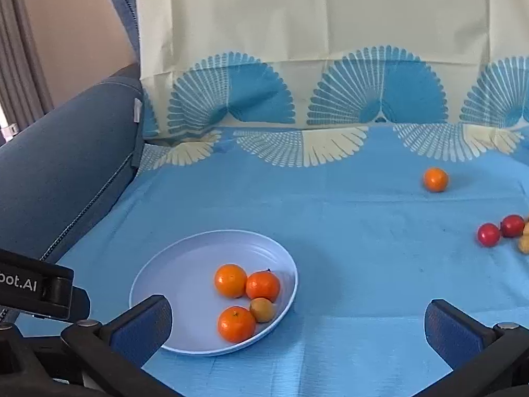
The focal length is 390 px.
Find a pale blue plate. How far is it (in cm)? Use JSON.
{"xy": [179, 274], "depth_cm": 46.4}
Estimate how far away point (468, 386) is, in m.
0.064
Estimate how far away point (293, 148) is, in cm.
70.2
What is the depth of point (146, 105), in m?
0.742
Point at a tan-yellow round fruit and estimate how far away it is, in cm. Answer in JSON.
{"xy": [261, 307], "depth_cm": 39.2}
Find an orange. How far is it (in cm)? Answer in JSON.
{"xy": [229, 279], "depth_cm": 42.0}
